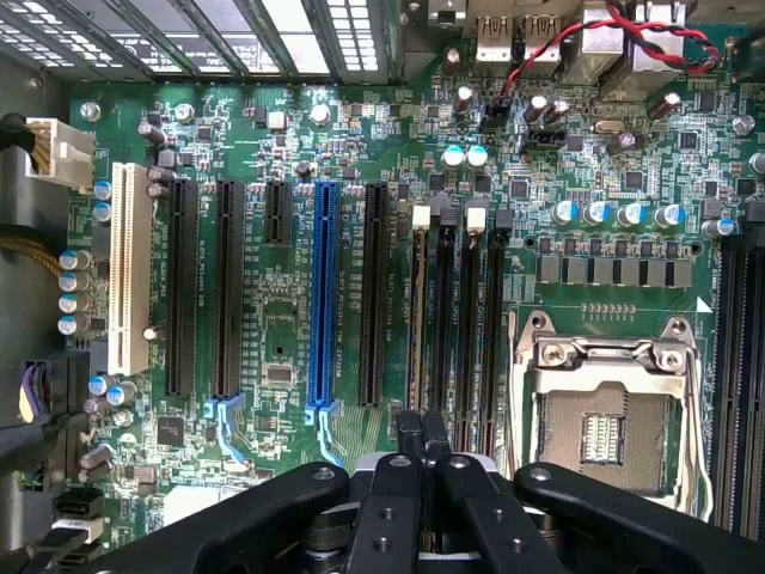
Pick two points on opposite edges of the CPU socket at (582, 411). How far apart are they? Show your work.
Actual span ≈ 7.4 cm
Edges: (510, 408), (699, 416)
Span in pixels = sqrt((699 - 510)^2 + (416 - 408)^2) = 189 px
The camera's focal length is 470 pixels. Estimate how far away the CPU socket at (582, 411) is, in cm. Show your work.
Depth = focal length * actual span / span in pixels = 470 * 7.4 / 189 = 18.4 cm
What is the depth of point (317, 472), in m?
0.103
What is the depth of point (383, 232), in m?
0.188
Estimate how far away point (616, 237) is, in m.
0.189
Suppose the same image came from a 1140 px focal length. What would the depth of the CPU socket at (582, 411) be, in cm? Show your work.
Depth = focal length * actual span / span in pixels = 1140 * 7.4 / 189 = 44.6 cm
